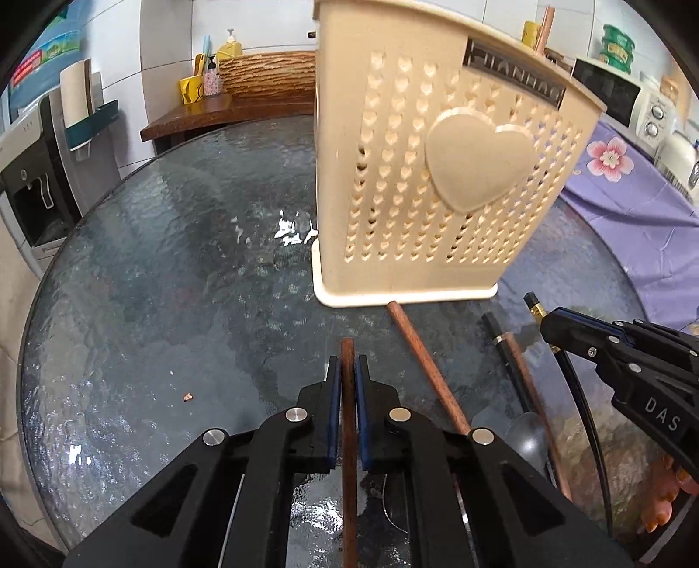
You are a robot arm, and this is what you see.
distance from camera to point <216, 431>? 0.068 meters.
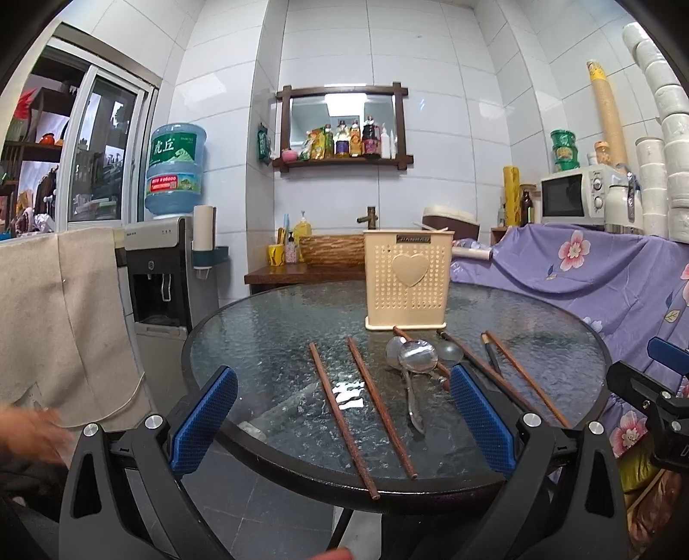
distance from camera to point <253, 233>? 1.149 meters.
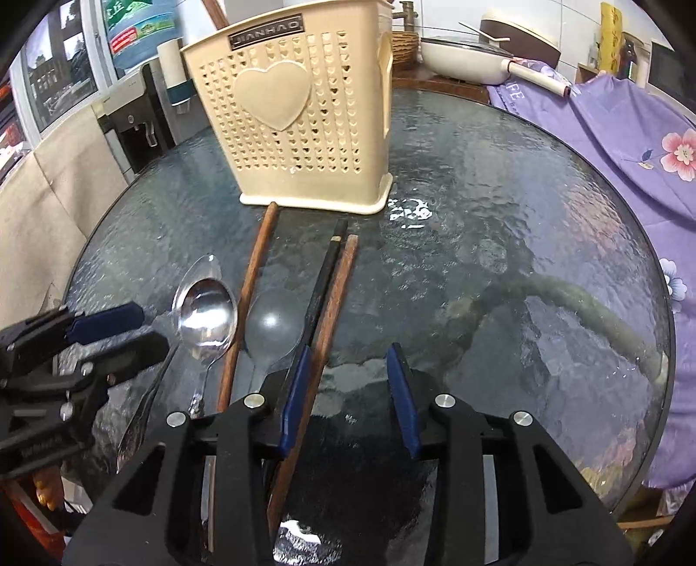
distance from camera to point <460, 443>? 0.058 meters.
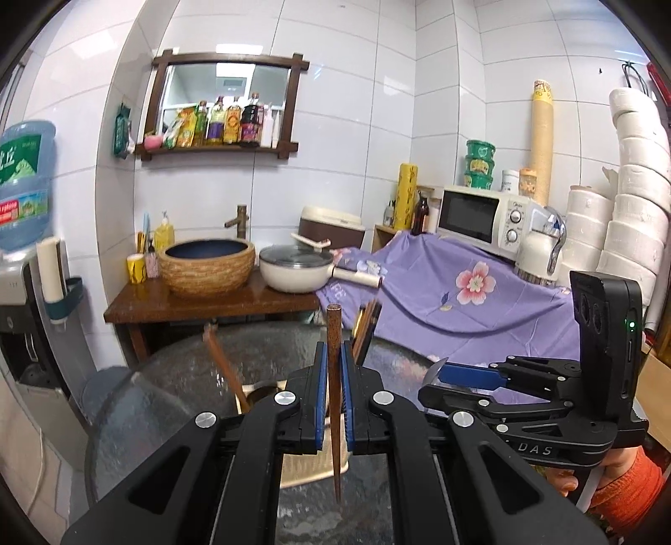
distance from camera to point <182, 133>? 0.812 meters.
